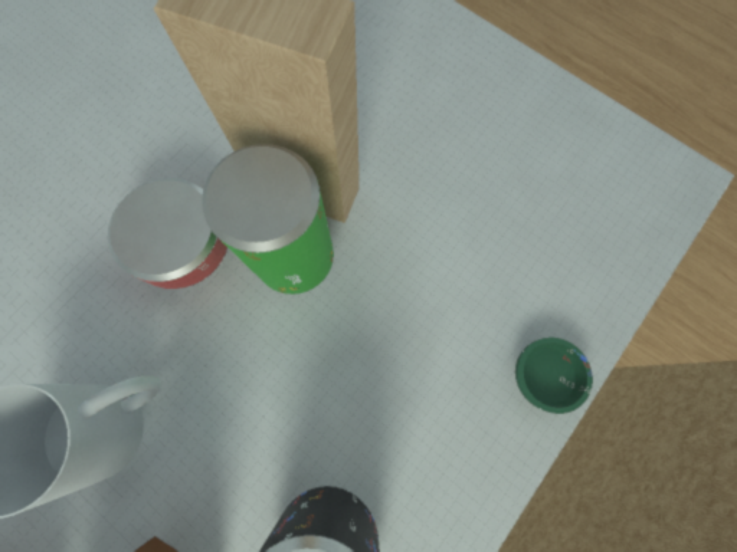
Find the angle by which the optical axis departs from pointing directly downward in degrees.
14 deg
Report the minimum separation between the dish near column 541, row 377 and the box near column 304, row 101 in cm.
18 centimeters
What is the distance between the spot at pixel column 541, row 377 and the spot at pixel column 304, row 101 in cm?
26 centimeters
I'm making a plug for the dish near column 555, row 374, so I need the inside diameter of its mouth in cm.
5 centimeters
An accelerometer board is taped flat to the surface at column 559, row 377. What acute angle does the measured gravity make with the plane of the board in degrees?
90 deg
